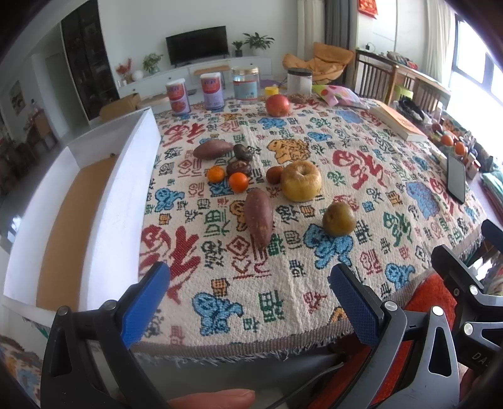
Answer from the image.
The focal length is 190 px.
<question>After a quarter turn clockwise of the image, which of the brown-green round fruit @ 339,220 or the red apple @ 276,104 lies closer to the left edge? Return JSON.</question>
<answer>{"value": "the brown-green round fruit"}</answer>
<question>In a depth visualization where nearer surfaces are drawn brighter, which would appear darker, the red apple @ 276,104 or the long sweet potato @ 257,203? Return JSON.</question>
<answer>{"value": "the red apple"}</answer>
<question>If the brown-green round fruit @ 339,220 is to end up where the long sweet potato is now, must it go right or left in the camera view? Return JSON.</question>
<answer>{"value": "left"}</answer>
<question>If the long sweet potato were pushed straight away from the brown-green round fruit @ 339,220, which way would it move from the camera's view, right or left? Return JSON.</question>
<answer>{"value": "left"}</answer>
<question>If I tell someone to run a cable straight from the camera to one object, which needs more cable, the long sweet potato or the red apple @ 276,104? Return JSON.</question>
<answer>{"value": "the red apple"}</answer>
